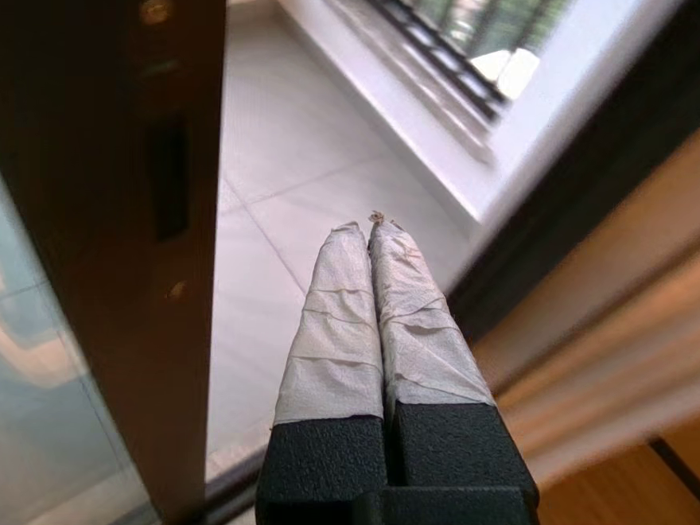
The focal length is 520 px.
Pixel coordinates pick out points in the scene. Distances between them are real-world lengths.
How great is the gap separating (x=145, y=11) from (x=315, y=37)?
6.731 feet

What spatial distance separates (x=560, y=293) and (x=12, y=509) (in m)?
1.22

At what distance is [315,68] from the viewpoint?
209.6 centimetres

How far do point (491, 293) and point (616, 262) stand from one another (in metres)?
0.24

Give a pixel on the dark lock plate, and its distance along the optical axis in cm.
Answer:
(168, 180), 21.8 cm

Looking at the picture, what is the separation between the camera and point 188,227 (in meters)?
0.26

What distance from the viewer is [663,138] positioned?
0.62 m

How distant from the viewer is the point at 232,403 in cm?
134.9

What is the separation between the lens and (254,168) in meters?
1.77

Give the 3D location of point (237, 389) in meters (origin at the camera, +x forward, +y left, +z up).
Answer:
(1.381, 0.305, -0.344)

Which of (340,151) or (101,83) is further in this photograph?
(340,151)

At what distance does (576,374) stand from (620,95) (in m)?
0.53

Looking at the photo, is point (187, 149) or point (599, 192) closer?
point (187, 149)

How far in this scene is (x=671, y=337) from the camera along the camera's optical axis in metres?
0.80

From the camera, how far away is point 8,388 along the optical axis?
121.7 centimetres

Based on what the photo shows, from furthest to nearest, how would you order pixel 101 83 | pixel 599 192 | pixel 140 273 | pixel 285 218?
pixel 285 218 → pixel 599 192 → pixel 140 273 → pixel 101 83

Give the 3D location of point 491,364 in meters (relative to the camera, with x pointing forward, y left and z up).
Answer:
(1.073, -0.289, -0.210)

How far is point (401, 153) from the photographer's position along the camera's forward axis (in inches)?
77.05
